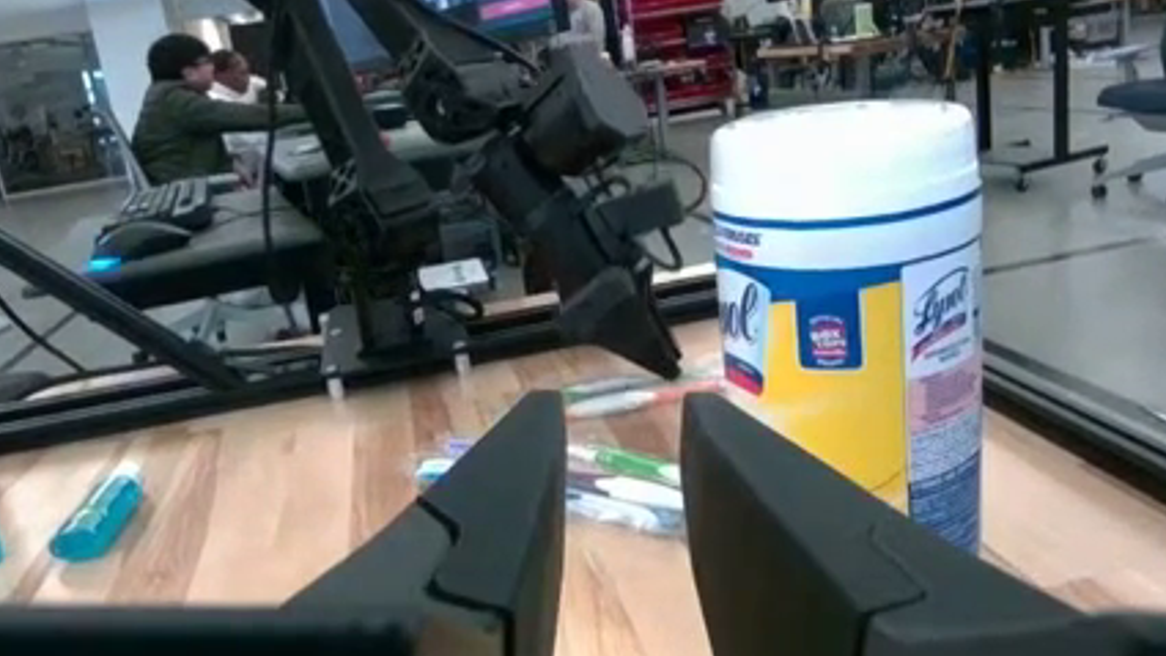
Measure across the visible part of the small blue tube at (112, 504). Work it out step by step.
Actual size ~ 7.4 cm
Opposite edges: (67, 560), (138, 473)
Size in the image = sqrt((138 - 67)**2 + (560 - 473)**2) = 112 px
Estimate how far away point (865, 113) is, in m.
0.368
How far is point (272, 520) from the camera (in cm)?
54.8
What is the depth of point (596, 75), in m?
0.594
